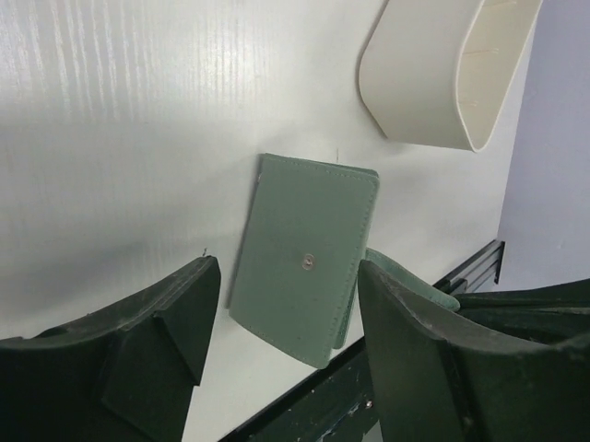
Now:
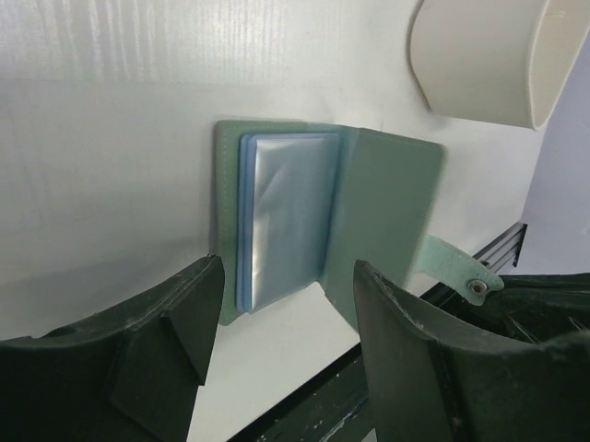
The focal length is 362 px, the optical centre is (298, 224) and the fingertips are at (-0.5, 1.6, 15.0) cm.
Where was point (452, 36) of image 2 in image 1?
[391, 73]
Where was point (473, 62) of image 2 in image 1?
[411, 95]
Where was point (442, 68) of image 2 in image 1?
[387, 101]
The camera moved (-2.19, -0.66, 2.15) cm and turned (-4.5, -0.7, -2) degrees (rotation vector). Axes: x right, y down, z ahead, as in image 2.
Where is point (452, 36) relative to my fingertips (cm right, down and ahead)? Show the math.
Same point in image 1: (391, 73)
Lens distortion: small
With the camera's turn undone = (391, 73) rotated by (4.5, 0.7, 2) degrees = (405, 41)
Shift in x = 405 − 452 = -47 px
Pixels from centre = 405 − 298 = 107 px
Depth = (focal length × move right − pixels from centre × move ahead) ÷ shift = (362 × (-2.19) − 107 × 2.15) ÷ (-47) = (-792.78 − 230.05) ÷ (-47) = -1022.83 ÷ (-47) = 21.8 cm
Right of the camera ≈ 9.3 cm
Down from the camera ≈ -11.6 cm
From the fingertips = (right, down, depth) − fingertips = (9.3, -11.6, 21.8) − (-0.5, 1.6, 15.0) = (9.8, -13.2, 6.8) cm
Is that point where the fingertips would close? no
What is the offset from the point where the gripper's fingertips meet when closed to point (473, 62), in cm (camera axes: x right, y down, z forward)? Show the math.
Same point in image 1: (411, 95)
Lens distortion: small
With the camera's turn undone = (411, 95) rotated by (4.5, 0.7, 2) degrees = (425, 66)
Shift in x = 425 − 473 = -48 px
Pixels from centre = 425 − 298 = 127 px
Depth = (focal length × move right − pixels from centre × move ahead) ÷ shift = (362 × (-2.19) − 127 × 2.15) ÷ (-48) = (-792.78 − 273.05) ÷ (-48) = -1065.83 ÷ (-48) = 22.2 cm
Right of the camera ≈ 10.9 cm
Down from the camera ≈ -10.2 cm
From the fingertips = (right, down, depth) − fingertips = (10.9, -10.2, 22.2) − (-0.5, 1.6, 15.0) = (11.4, -11.8, 7.2) cm
Is that point where the fingertips would close? no
